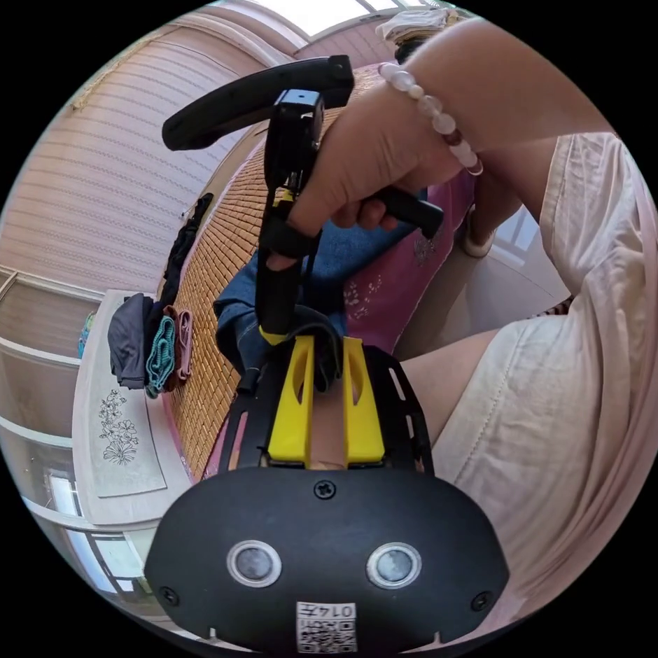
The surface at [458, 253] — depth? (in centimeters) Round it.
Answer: 66 centimeters.
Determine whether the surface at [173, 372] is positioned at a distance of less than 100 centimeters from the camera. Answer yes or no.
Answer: Yes.
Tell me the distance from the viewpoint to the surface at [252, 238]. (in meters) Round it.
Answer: 0.47 meters.
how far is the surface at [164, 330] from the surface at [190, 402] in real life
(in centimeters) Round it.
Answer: 26 centimeters.
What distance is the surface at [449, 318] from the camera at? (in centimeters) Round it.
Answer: 65 centimeters.
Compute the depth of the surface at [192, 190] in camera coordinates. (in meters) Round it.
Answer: 1.32 meters.
